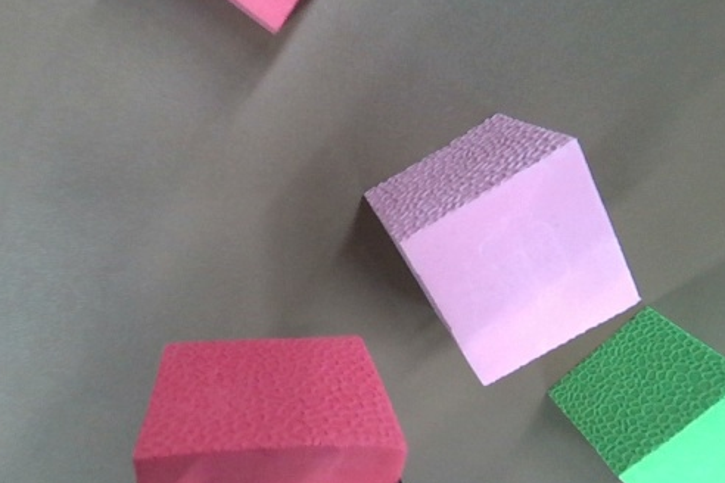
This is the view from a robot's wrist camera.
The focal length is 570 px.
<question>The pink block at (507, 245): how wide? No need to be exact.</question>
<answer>I'd estimate 6 cm.</answer>
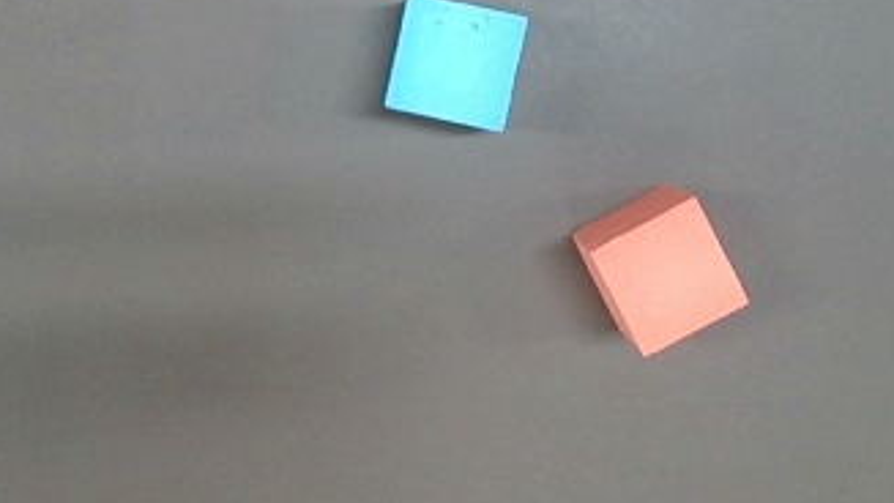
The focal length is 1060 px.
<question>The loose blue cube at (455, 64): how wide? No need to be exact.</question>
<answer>I'd estimate 6 cm.</answer>
